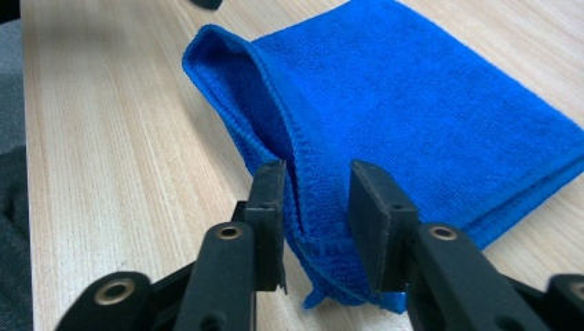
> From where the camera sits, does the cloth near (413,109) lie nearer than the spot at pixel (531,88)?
yes
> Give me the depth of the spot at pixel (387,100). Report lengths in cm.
15.4
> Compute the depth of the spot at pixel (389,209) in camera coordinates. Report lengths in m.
0.070
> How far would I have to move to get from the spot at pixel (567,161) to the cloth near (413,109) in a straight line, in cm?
6.4
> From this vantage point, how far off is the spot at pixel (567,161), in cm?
12.1
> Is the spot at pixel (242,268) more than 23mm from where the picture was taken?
yes
